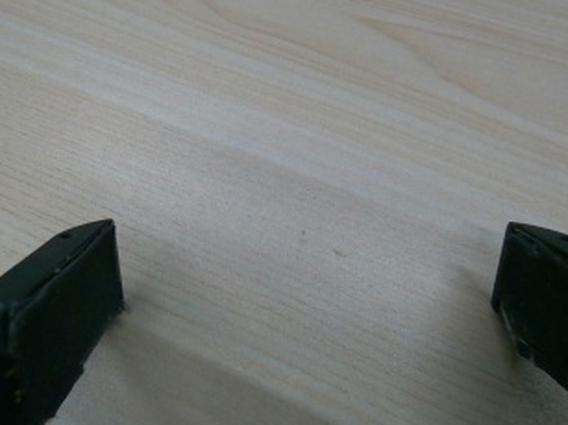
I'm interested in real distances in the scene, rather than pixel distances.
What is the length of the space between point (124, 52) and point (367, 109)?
8.6 centimetres

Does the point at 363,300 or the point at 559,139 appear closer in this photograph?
the point at 363,300

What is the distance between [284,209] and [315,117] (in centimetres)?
3.4

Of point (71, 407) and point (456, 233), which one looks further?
point (456, 233)

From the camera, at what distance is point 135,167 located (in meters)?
0.117

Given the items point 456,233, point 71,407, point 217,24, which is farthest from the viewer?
point 217,24

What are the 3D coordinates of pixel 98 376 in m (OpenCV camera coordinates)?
(-0.043, 0.038, 0.092)

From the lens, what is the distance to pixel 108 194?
11.3 cm

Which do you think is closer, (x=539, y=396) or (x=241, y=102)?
(x=539, y=396)

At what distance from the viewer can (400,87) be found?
133 millimetres

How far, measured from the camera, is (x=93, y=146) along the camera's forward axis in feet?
0.394

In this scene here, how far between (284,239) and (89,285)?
5.1 cm

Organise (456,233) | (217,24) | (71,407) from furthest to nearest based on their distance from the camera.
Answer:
(217,24), (456,233), (71,407)

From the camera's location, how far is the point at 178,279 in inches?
4.04

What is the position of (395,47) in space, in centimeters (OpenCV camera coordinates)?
(3.9, -5.8, 14.2)

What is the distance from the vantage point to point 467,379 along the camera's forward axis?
0.309ft

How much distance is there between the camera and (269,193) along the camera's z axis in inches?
4.52

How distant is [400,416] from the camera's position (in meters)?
0.090

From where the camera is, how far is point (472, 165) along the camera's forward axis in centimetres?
12.1

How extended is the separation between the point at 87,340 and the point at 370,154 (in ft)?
0.293

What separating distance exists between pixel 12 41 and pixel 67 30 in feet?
0.064

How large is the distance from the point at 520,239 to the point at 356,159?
52mm

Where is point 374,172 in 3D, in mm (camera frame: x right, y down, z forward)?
(26, -12, 118)
